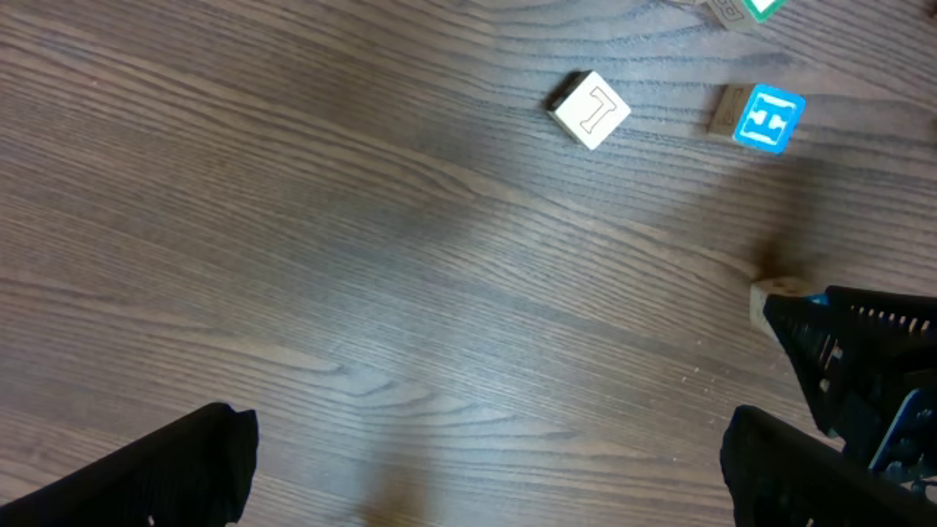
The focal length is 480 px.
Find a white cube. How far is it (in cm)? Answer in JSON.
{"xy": [590, 110], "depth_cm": 25.3}
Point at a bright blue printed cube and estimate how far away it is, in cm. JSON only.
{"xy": [759, 111], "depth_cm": 25.2}
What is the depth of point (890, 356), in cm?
20.1
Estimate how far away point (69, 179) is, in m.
0.298
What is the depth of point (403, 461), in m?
0.372
